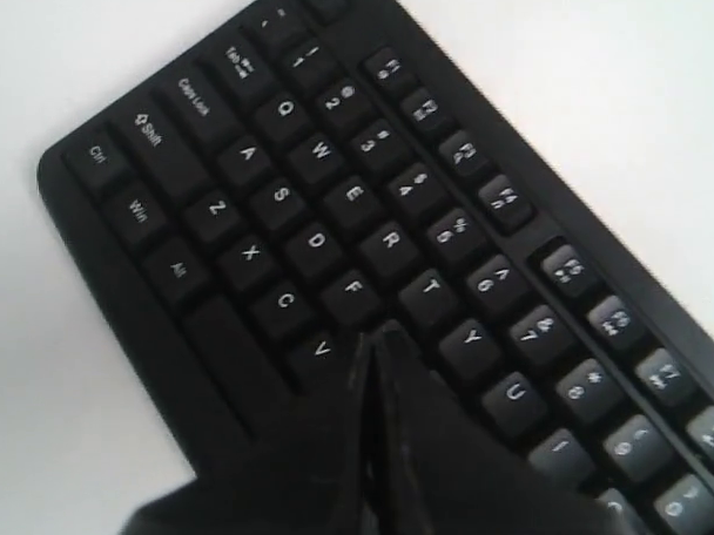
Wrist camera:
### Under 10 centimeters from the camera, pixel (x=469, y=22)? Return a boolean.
false

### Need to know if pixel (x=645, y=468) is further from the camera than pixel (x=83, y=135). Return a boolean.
false

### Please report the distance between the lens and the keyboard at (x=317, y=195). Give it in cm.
18

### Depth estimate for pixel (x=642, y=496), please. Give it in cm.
16

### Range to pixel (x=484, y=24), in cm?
21

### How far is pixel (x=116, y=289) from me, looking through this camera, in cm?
19

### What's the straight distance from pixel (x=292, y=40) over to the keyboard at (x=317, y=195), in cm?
6

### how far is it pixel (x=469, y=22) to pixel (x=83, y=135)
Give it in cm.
14

